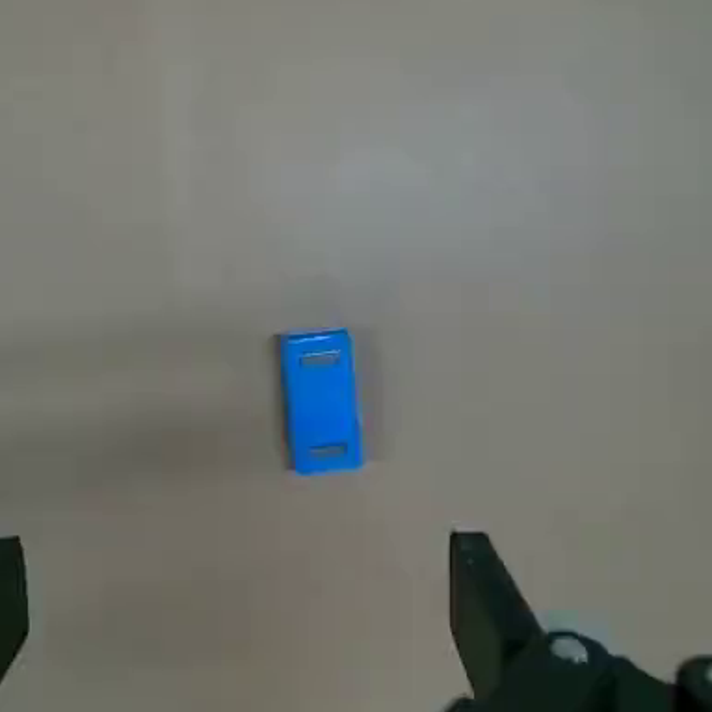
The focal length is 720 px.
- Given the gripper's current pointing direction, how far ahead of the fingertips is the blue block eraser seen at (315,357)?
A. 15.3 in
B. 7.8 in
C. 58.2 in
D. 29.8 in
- A. 15.3 in
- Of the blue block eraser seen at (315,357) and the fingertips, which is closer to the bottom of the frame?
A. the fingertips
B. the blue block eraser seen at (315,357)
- A. the fingertips
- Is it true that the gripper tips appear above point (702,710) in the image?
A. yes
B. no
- A. yes
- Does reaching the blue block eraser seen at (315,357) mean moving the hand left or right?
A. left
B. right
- B. right
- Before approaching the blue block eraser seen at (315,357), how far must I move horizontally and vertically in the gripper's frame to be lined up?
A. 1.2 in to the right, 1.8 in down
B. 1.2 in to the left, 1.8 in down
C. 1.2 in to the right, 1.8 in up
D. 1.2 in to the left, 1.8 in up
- A. 1.2 in to the right, 1.8 in down
